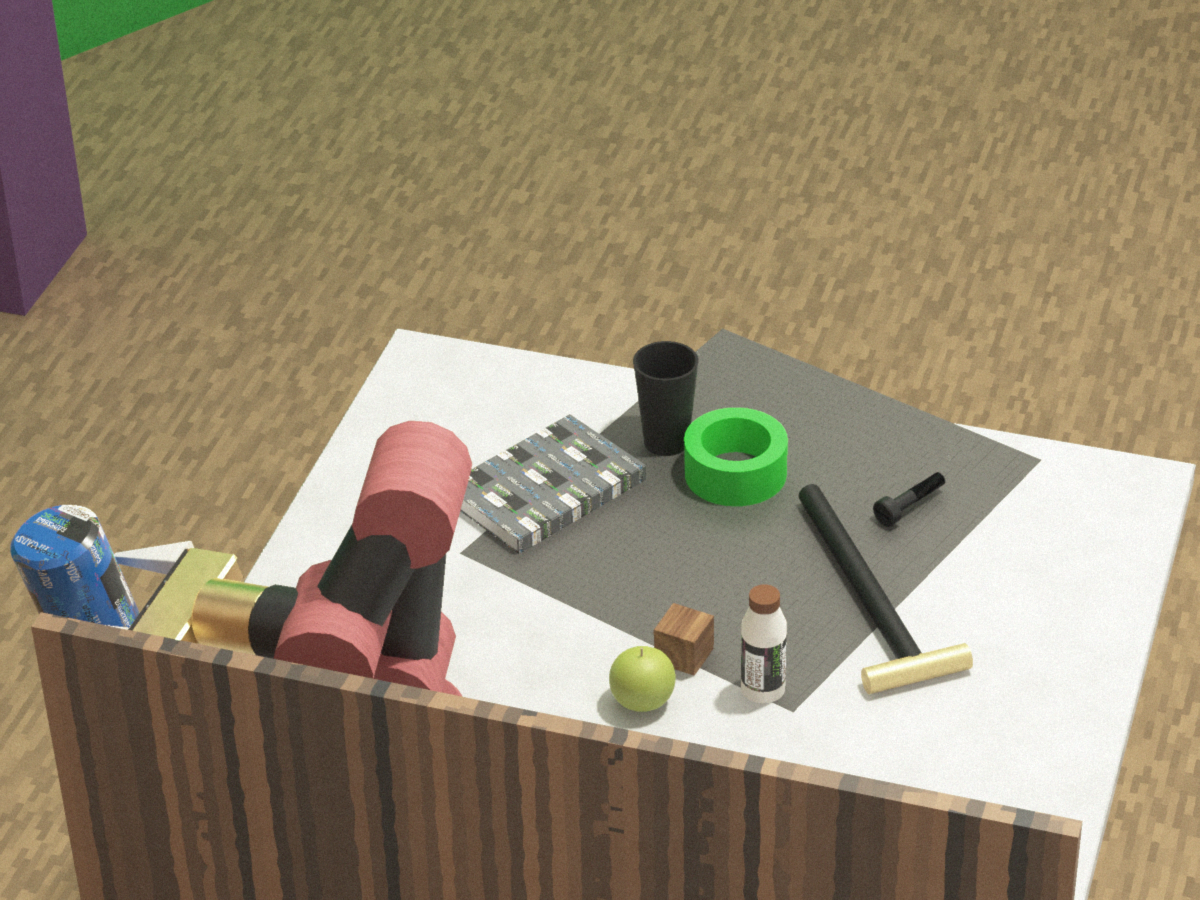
### I want to know how far the hammer at (880, 609) is from the cube at (685, 637).
Options: 0.11 metres | 0.21 metres | 0.40 metres | 0.76 metres
0.21 metres

### Quick one: depth of the cube at (685, 637)?
Options: 3.10 metres | 1.75 metres | 0.99 metres | 0.56 metres
3.10 metres

### What's the distance from my viewpoint to the hammer at (880, 609)?
Options: 4.65 metres | 3.16 metres
3.16 metres

### Out of the book at (548, 483) and pixel (278, 254), which one is the farther away?
Options: pixel (278, 254) | the book at (548, 483)
pixel (278, 254)

### Camera-to-pixel (619, 353) range?
Options: 8.94 metres | 29.10 metres | 4.96 metres | 16.13 metres
4.96 metres

### How far off is pixel (713, 634) from whoever took this picture?
Options: 1.70 metres | 3.14 metres | 5.78 metres
3.14 metres

### What is the distance between the camera and pixel (723, 439)?
Options: 3.39 metres | 1.56 metres | 7.36 metres | 16.01 metres
3.39 metres

